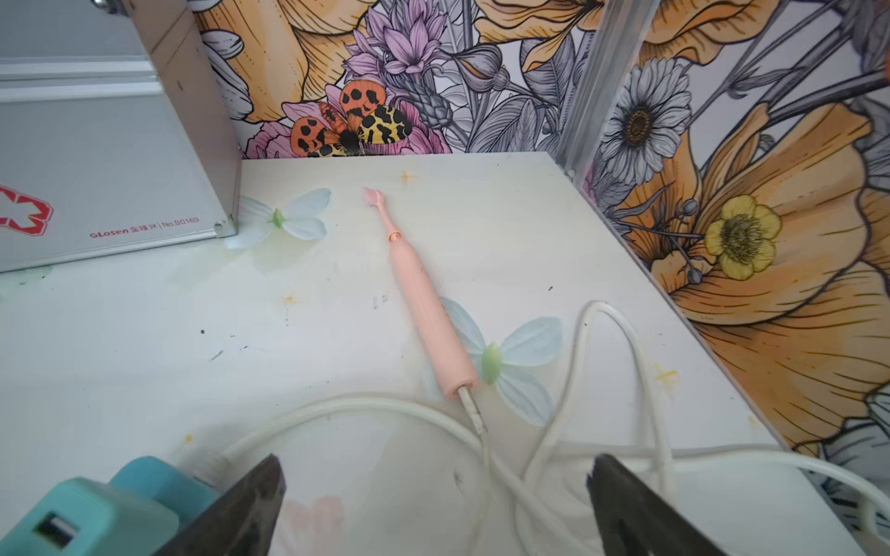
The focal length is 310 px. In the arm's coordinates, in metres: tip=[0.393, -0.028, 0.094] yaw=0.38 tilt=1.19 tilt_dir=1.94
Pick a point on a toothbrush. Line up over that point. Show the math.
Toothbrush: at (455, 371)
Spot straight below the gripper: (430, 518)
Offset right in the picture ≈ 0.014 m
Offset up in the picture ≈ 0.069 m
Picture right, in the arm's axes = (cos(yaw), sin(yaw)) = (cos(0.38), sin(0.38)) = (0.929, 0.371)
Picture up, in the arm's axes = (-sin(yaw), cos(yaw)) = (-0.371, 0.929)
Move = offset right × picture right + offset up × picture up = 0.014 × (0.929, 0.371) + 0.069 × (-0.371, 0.929) = (-0.013, 0.069) m
Target = tip + move = (0.393, -0.028) + (-0.013, 0.069) = (0.380, 0.041) m
Distance to move = √((-0.013)² + 0.069²) = 0.070 m
Lined up before moving (within 0.02 m)? 0.070 ≥ 0.02, so no
